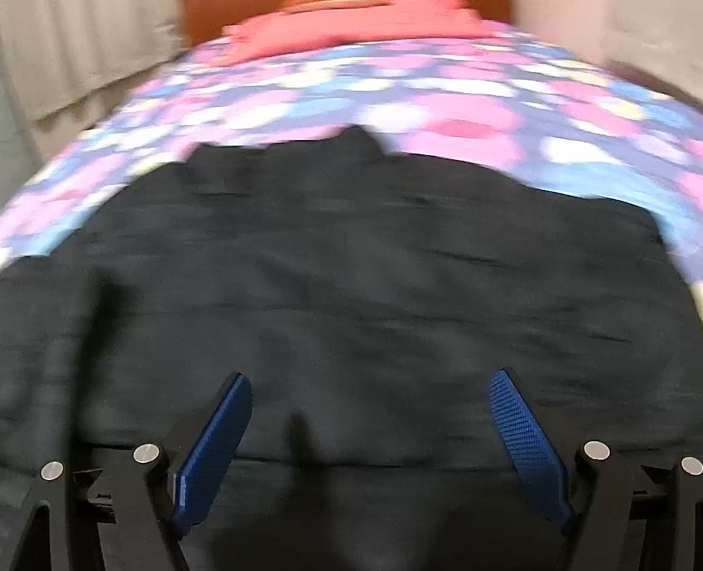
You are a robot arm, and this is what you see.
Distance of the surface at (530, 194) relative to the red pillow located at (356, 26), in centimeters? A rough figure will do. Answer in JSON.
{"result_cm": 108}

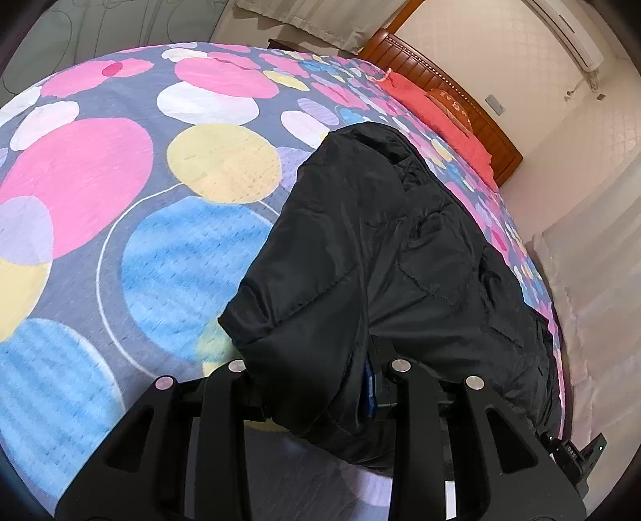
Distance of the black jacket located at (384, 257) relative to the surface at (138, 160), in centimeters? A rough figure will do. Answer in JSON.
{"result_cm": 20}

